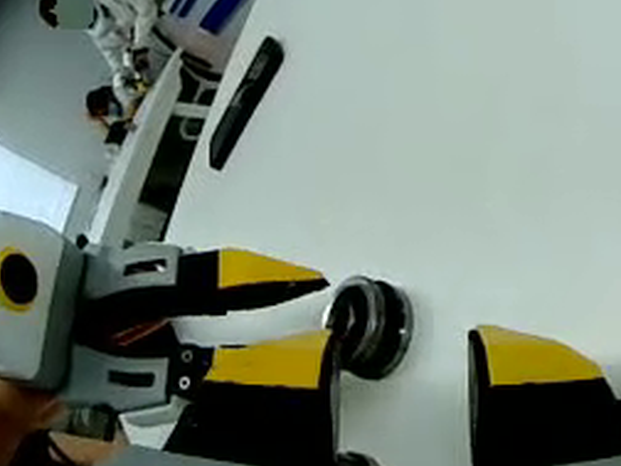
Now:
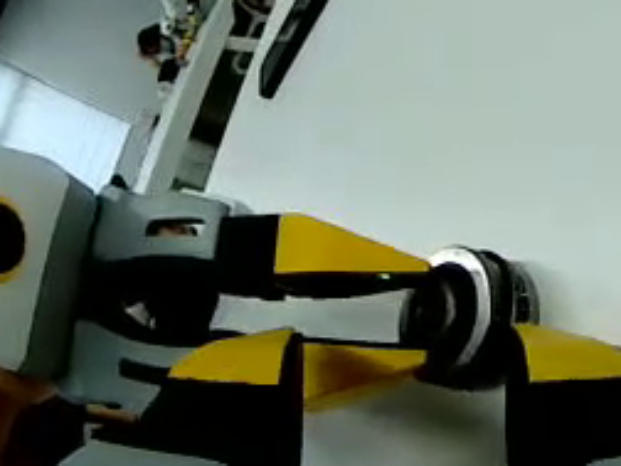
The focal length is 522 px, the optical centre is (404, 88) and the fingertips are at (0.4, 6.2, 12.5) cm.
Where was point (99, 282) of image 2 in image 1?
[88, 315]
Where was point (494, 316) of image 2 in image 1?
[380, 325]
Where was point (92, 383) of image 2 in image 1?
[86, 391]
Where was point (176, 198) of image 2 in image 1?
[143, 247]
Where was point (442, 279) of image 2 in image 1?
[347, 298]
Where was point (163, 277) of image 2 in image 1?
[139, 305]
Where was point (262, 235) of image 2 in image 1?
[208, 266]
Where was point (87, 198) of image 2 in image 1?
[76, 252]
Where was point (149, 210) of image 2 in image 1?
[124, 257]
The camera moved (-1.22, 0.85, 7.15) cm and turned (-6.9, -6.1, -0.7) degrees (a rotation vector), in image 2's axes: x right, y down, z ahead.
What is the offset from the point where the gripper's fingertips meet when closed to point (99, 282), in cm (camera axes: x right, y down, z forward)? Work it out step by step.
In image 1: (88, 315)
Lens distortion: too large to triangulate
Depth ≈ 15.6 cm
Right of the camera ≈ -11.0 cm
Down from the camera ≈ 7.0 cm
Offset = (right, down, depth) − fingertips = (-11.0, 7.0, 15.6) − (0.4, 6.2, 12.5) = (-11.4, 0.8, 3.1) cm
Between the fingers? no
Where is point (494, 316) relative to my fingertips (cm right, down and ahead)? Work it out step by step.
In image 1: (380, 325)
Lens distortion: too large to triangulate
Depth ≈ 12.4 cm
Right of the camera ≈ 2.3 cm
Down from the camera ≈ 5.9 cm
Offset = (right, down, depth) − fingertips = (2.3, 5.9, 12.4) − (0.4, 6.2, 12.5) = (1.9, -0.3, -0.1) cm
Between the fingers? yes
